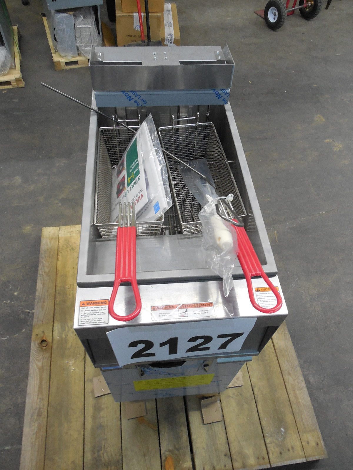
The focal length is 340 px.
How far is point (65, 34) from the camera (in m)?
2.68
